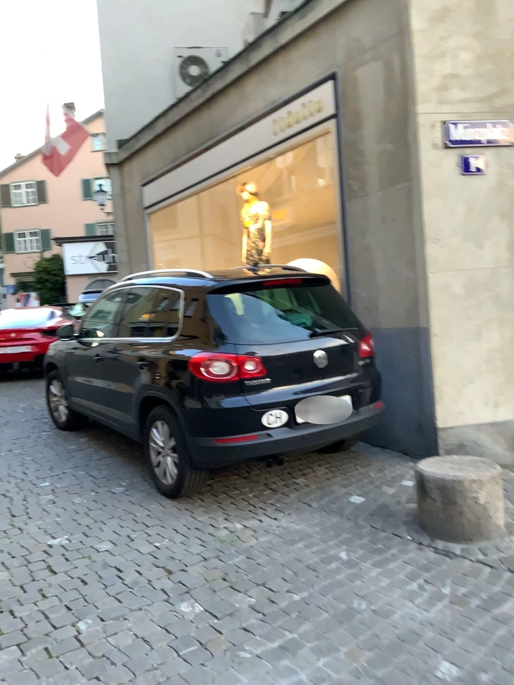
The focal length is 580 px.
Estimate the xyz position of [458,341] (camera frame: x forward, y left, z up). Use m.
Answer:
(4.58, -1.60, 0.01)

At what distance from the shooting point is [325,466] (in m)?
4.70

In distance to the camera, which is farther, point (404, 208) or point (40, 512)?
point (404, 208)

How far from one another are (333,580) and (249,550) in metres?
0.55

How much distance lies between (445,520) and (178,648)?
176 cm

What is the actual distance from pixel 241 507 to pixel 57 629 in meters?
1.61

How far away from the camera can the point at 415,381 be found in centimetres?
476

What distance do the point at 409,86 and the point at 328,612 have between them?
3.85m

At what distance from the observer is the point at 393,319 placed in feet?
16.2

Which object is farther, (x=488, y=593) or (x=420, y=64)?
(x=420, y=64)

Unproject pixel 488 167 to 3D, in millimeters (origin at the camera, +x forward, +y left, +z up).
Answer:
(4551, -1831, 1382)

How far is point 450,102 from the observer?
448 cm

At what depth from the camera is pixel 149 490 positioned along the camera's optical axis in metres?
4.27

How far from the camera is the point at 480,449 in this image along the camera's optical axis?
444 cm

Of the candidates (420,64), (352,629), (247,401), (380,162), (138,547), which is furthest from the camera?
(380,162)

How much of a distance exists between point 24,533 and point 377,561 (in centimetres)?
209

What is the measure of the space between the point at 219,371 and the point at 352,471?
1496 mm

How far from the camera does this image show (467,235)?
14.9 ft

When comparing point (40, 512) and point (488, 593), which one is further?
point (40, 512)

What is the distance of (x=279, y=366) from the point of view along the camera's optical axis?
3941 millimetres

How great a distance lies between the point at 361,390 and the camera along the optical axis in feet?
14.0

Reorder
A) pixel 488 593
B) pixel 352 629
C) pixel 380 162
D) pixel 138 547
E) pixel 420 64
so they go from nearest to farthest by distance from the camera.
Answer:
1. pixel 352 629
2. pixel 488 593
3. pixel 138 547
4. pixel 420 64
5. pixel 380 162

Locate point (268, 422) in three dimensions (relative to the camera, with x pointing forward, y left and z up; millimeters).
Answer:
(3824, -78, -531)
